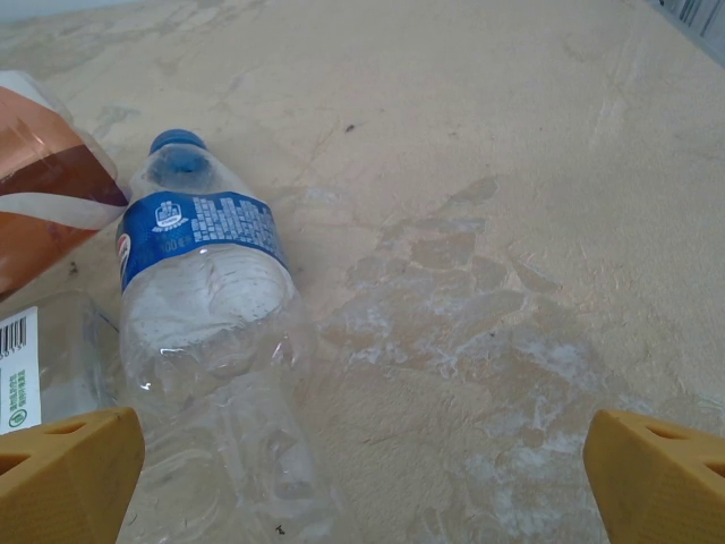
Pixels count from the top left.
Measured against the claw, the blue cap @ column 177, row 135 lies left.
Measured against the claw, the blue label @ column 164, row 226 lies left.
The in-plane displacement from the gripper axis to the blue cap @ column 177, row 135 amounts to 9 centimetres left and 3 centimetres up.
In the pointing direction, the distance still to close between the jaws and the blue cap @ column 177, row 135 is 16 centimetres.
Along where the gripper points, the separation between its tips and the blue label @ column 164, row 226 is 8 centimetres.
